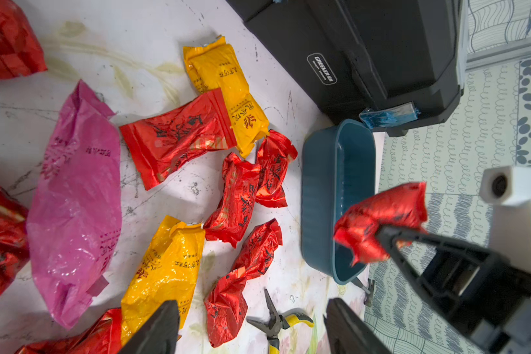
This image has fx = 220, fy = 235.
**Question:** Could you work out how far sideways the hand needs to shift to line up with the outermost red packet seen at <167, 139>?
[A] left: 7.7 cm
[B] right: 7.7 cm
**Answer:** A

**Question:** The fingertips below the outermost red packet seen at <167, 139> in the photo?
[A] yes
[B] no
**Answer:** A

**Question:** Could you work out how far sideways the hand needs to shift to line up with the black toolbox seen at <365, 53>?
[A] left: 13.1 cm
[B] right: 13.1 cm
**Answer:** B

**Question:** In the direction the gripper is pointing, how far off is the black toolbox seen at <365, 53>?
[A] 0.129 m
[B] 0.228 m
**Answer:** B

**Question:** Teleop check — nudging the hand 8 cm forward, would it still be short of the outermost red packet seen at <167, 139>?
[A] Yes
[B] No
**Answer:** A

